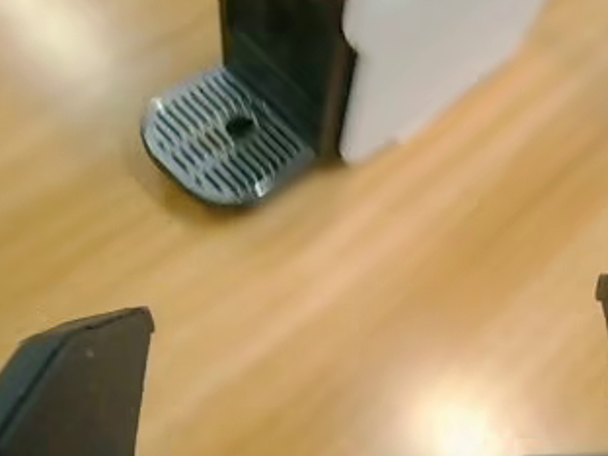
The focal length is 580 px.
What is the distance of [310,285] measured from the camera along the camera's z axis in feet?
1.127

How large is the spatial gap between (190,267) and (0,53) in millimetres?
185

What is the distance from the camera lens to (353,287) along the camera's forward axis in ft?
1.133

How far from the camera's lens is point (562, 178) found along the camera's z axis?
403 millimetres

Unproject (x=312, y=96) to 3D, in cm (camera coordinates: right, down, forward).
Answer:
(0.6, -6.8, 33.1)

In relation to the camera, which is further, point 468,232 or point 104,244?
point 468,232

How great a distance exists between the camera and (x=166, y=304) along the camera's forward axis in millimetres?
330

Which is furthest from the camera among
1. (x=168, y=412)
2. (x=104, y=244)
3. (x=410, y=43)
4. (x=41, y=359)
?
(x=104, y=244)

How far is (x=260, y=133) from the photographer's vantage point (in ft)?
1.189

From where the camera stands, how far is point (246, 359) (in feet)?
1.038

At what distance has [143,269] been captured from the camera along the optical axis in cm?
34.0

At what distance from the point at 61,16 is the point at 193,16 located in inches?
3.26

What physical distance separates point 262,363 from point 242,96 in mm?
161

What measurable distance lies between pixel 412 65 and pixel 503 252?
0.126m

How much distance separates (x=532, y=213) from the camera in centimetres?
38.5

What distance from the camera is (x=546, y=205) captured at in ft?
1.278

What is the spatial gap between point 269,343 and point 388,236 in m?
0.103

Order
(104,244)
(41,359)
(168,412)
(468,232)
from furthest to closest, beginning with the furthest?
(468,232)
(104,244)
(168,412)
(41,359)

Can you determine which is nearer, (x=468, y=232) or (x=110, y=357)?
(x=110, y=357)

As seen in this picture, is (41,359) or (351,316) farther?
(351,316)

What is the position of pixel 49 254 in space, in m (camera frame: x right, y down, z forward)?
(-0.139, 0.016, 0.340)

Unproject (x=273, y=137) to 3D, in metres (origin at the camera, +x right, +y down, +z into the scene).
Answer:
(-0.017, -0.051, 0.362)

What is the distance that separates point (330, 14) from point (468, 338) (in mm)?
186
